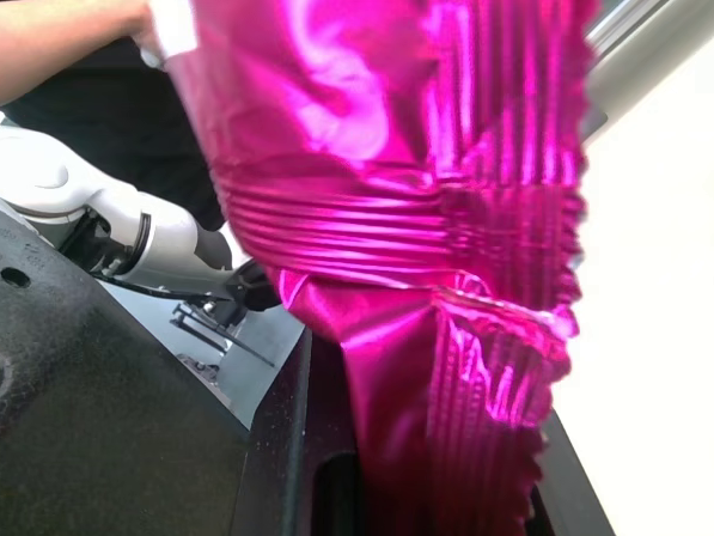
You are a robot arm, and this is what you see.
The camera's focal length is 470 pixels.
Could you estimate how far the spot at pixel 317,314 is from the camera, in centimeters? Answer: 6.3 centimeters
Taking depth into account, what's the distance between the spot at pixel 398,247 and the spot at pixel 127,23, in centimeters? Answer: 57.0 centimeters
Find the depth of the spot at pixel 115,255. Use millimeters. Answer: 303 millimeters
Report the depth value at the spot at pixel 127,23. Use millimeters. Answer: 499 millimeters
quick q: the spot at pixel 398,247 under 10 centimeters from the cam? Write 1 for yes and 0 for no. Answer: 1
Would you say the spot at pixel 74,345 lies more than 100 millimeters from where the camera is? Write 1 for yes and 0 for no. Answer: 1
